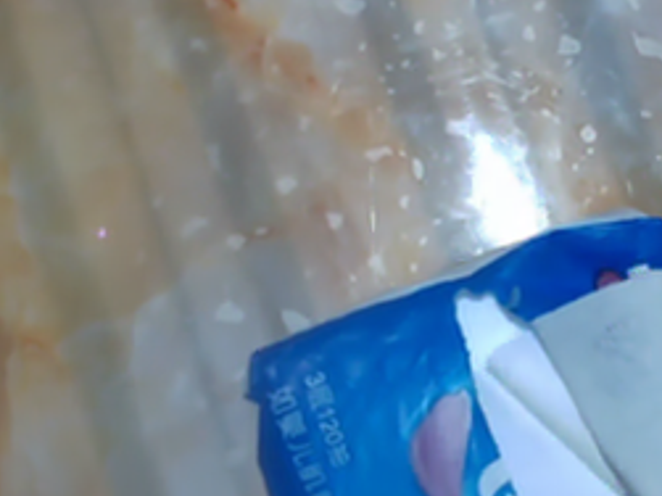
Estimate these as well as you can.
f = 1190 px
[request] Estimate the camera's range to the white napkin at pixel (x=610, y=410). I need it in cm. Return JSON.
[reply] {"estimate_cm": 19.2}
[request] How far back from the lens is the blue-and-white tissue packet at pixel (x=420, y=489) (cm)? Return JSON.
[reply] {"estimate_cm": 21.9}
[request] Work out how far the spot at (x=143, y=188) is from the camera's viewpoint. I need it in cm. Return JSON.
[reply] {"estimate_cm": 29.2}
